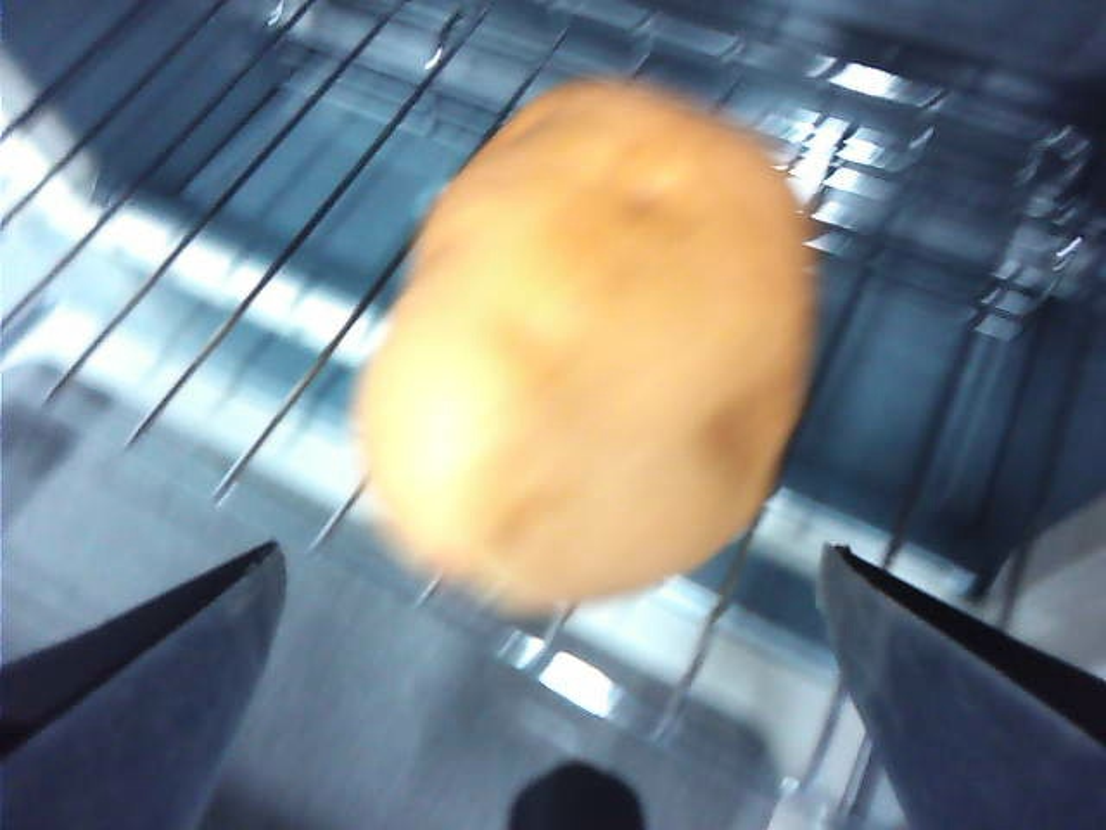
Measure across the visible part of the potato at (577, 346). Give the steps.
Real size ~ 6.8 cm
Opposite edges: (410, 281), (791, 429)
Apparent size = sqrt((791 - 410)**2 + (429 - 281)**2) = 409 px
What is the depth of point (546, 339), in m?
0.114
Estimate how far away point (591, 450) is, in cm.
11.3
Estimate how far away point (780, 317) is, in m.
0.121
